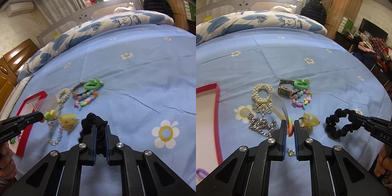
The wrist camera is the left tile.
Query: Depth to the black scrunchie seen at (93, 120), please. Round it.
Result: 5in
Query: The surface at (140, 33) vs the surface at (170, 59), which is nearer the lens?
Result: the surface at (170, 59)
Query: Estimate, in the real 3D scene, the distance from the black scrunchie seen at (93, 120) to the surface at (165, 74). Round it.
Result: 8in
